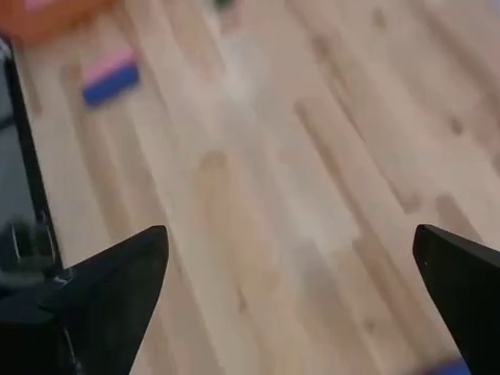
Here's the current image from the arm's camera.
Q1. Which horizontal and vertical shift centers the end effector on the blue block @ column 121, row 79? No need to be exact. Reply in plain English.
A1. I'd say 192 mm left and 31 mm up.

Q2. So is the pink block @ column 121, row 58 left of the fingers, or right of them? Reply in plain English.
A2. Pretty sure it's left.

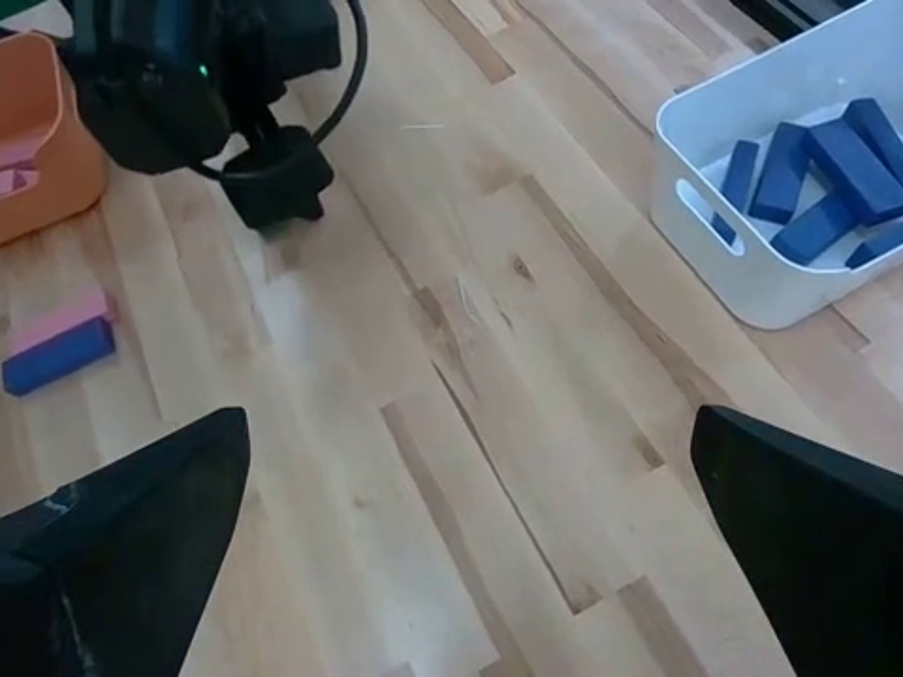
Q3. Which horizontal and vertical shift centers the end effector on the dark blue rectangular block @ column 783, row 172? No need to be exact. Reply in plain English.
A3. I'd say 221 mm right and 16 mm up.

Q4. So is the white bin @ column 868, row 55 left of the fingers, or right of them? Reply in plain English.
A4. Pretty sure it's right.

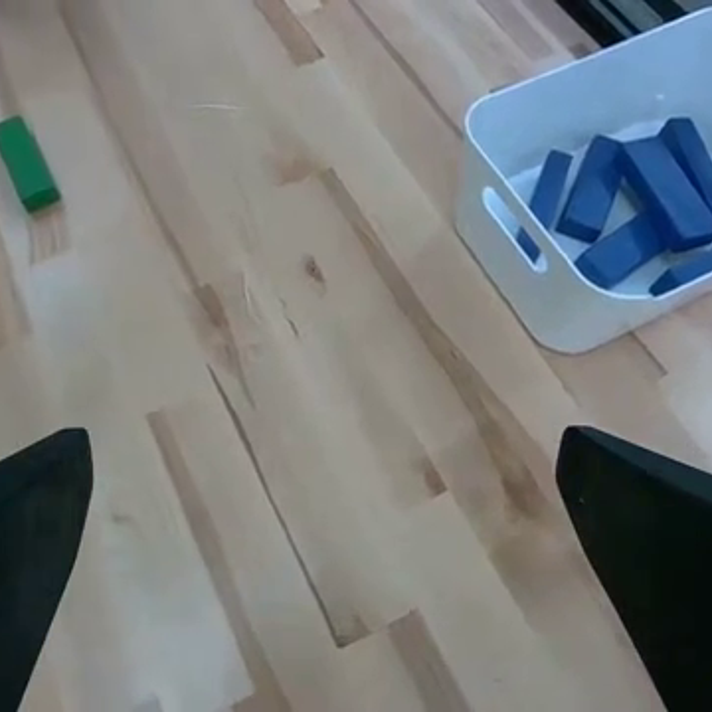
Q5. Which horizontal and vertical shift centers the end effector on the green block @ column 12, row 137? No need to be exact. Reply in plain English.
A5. I'd say 195 mm left and 39 mm up.

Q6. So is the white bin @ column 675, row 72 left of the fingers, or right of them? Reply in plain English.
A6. Pretty sure it's right.

